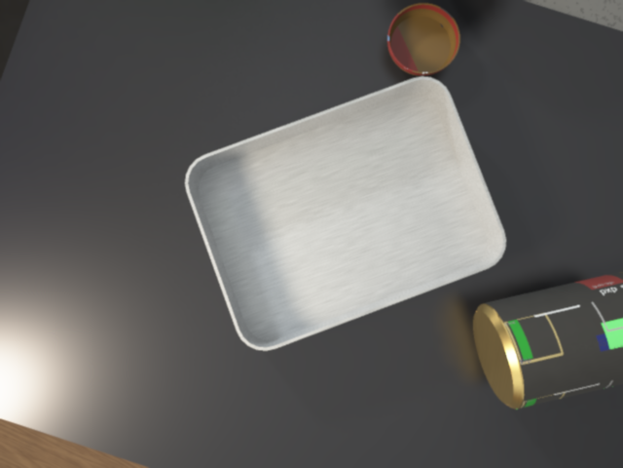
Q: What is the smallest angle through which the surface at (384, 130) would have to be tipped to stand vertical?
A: 90 deg.
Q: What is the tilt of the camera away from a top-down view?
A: 3 deg.
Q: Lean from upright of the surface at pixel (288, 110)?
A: 90 deg.
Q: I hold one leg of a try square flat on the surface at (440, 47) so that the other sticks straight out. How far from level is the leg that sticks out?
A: 90 deg.
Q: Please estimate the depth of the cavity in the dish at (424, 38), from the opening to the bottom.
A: 1.2 centimetres.
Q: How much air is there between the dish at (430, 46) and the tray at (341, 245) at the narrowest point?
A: 1.0 centimetres.
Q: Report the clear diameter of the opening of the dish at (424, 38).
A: 5.4 centimetres.
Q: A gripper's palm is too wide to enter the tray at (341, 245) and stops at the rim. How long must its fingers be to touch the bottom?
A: 3.4 centimetres.
